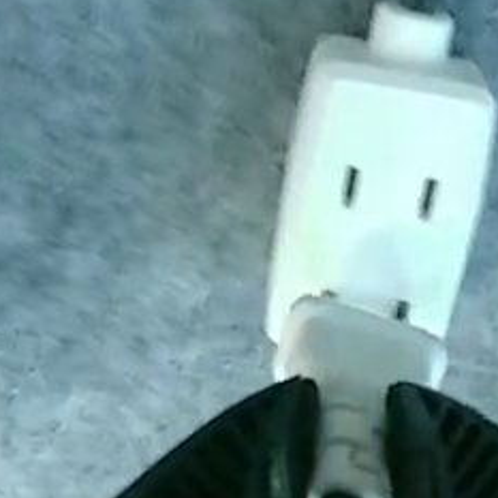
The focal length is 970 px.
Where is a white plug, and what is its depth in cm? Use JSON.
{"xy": [385, 178], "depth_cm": 14.3}
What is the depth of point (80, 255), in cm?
17.2
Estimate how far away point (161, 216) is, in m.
0.171
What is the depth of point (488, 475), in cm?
10.6
